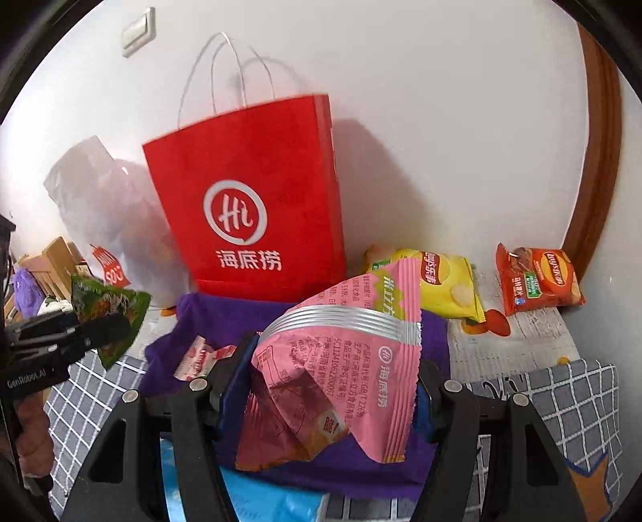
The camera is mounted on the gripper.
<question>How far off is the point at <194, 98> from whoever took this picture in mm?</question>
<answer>272</answer>
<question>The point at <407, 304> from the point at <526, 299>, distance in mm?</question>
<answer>338</answer>
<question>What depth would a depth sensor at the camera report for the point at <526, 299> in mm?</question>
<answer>284</answer>
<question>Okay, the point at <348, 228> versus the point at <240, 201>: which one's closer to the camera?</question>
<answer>point at <240, 201></answer>
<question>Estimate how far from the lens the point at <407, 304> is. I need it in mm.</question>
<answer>91</answer>
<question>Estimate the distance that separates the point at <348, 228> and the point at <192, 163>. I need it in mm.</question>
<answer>249</answer>
